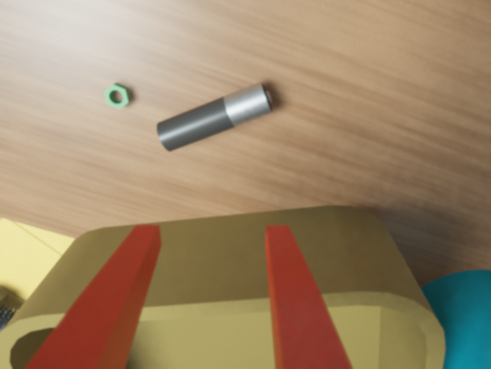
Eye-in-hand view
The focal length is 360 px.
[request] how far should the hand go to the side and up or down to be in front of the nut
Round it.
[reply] left: 0.05 m; up: 0.03 m
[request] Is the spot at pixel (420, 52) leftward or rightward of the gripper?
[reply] right
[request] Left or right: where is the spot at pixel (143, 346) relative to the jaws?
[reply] left
